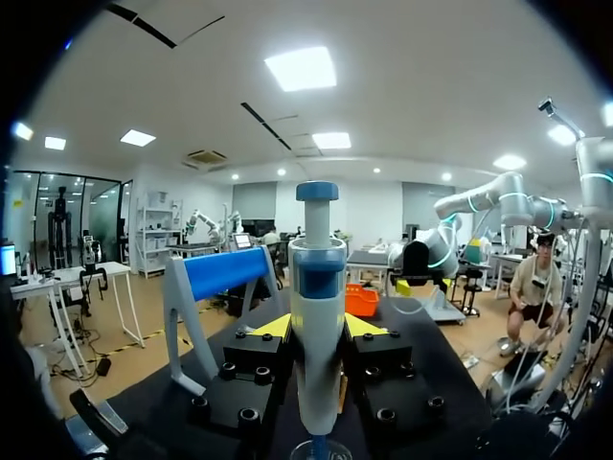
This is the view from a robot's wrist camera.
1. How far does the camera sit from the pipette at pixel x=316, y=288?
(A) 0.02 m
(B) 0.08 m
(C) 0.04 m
B
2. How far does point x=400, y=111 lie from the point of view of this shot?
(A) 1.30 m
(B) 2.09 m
B
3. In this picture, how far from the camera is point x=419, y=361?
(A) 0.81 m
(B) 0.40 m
B
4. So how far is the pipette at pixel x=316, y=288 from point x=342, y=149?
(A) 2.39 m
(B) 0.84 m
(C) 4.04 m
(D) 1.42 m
C
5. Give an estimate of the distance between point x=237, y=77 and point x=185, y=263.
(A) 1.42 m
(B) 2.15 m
B
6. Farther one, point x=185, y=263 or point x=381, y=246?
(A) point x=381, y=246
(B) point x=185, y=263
A
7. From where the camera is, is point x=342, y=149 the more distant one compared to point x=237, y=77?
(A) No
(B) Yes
B
